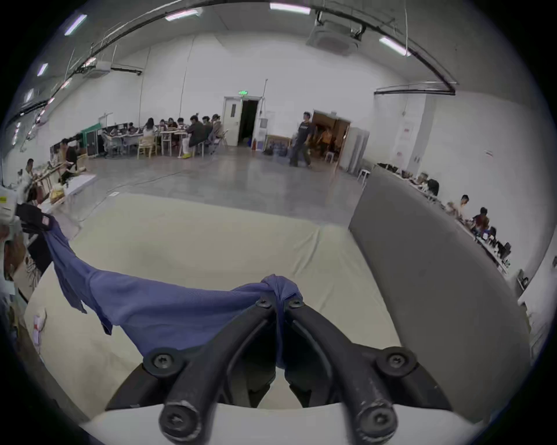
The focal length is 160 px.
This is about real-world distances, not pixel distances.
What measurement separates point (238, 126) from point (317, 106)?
3178 millimetres

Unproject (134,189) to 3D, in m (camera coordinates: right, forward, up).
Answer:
(-2.486, 2.097, 0.574)

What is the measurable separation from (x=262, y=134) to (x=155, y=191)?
15.743ft

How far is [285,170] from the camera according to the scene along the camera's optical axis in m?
4.368

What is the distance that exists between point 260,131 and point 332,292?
6.350 meters

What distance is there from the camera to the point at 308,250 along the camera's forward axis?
3.056ft

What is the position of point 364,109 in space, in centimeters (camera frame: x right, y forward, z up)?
(354.8, 511.5, 467.9)

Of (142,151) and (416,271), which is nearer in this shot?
(416,271)

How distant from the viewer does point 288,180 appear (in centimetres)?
364.2

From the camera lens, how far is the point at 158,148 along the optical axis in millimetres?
4177

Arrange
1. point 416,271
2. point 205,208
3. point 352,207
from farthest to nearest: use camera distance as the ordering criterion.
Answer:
point 352,207 → point 205,208 → point 416,271

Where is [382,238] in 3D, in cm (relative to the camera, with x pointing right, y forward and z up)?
(58.1, 80.6, -8.7)

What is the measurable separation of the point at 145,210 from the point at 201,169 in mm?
2760

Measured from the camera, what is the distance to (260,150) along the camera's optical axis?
6038 millimetres

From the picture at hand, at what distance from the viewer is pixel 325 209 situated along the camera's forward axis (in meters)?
2.667

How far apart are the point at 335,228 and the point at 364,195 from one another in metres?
0.320

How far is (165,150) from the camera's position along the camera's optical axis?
4.298 meters

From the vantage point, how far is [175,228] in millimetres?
868

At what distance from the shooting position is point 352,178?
17.336ft

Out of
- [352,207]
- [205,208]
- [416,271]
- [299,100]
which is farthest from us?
[299,100]

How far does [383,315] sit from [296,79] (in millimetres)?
7091

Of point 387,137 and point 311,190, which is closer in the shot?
point 311,190

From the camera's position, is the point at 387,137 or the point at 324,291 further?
the point at 387,137
